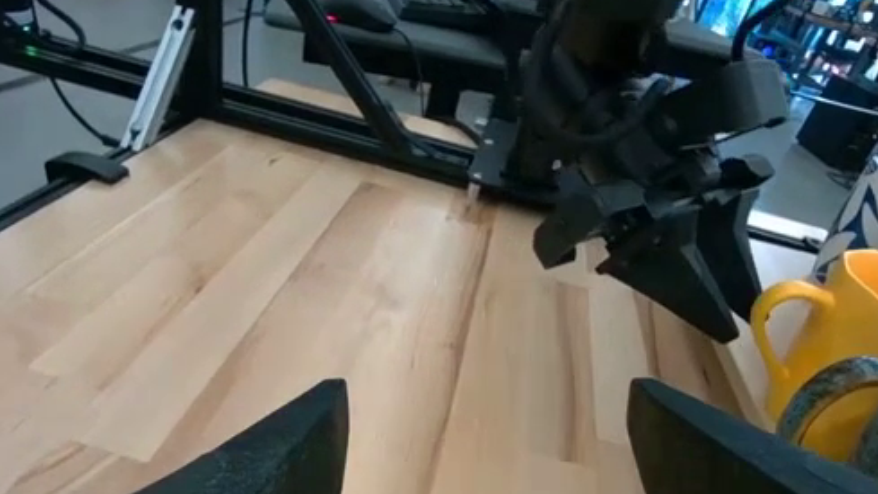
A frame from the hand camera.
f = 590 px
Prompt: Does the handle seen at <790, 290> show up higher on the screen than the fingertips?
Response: Yes.

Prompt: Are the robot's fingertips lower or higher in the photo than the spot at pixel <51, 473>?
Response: Higher.

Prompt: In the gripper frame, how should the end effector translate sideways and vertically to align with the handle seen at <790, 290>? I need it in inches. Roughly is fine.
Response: Right by 7 in, then down by 2 in.

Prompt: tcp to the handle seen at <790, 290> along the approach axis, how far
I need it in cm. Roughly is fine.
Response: 20 cm.

